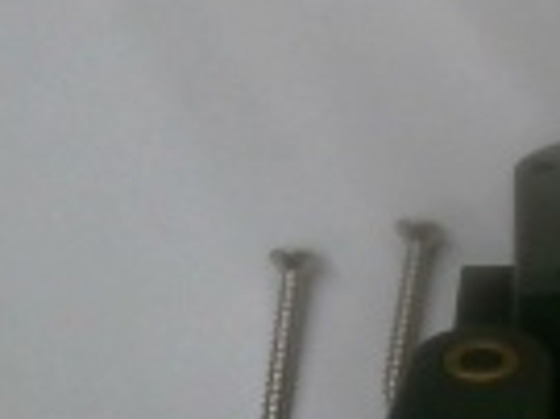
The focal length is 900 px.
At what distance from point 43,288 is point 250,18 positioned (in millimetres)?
52

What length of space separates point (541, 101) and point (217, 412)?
2.47 inches

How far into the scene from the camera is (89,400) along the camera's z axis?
0.13 m

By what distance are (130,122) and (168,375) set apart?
0.137 ft

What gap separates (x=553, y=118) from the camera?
12.8 cm

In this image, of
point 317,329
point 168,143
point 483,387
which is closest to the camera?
point 483,387

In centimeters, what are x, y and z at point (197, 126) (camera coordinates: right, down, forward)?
(-1.2, -1.3, 14.3)

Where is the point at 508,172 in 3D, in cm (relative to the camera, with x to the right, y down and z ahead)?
(3.2, -0.5, 12.6)

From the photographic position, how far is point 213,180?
0.452ft

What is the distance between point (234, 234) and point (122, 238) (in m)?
0.02

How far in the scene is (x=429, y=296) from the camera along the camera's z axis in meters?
0.12

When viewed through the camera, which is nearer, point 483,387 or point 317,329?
point 483,387

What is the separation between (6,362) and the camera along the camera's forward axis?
5.17 inches

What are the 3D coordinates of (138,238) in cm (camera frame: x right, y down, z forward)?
(-1.9, 0.4, 13.6)

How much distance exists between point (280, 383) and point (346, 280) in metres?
0.02

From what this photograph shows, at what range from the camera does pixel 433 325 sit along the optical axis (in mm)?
118

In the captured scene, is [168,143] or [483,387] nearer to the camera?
[483,387]

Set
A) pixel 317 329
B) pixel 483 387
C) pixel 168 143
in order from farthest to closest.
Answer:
pixel 168 143 > pixel 317 329 > pixel 483 387

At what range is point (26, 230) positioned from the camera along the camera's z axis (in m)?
0.14

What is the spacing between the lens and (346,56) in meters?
0.14

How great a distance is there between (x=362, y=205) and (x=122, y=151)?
38 millimetres

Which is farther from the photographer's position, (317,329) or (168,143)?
(168,143)

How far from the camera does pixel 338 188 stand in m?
0.13
